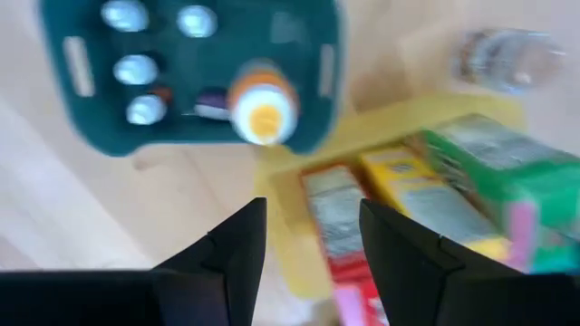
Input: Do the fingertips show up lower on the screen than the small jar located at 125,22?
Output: yes
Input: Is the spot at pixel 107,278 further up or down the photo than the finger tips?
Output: down
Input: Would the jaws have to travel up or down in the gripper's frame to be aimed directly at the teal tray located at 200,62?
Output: up
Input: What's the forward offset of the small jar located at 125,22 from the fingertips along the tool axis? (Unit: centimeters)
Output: 8.5 centimeters
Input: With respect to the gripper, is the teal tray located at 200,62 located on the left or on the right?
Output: left
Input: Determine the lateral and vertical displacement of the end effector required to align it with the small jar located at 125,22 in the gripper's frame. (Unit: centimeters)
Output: left 10.2 centimeters and up 7.2 centimeters
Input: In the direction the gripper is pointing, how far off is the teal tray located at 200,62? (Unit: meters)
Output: 0.130 meters
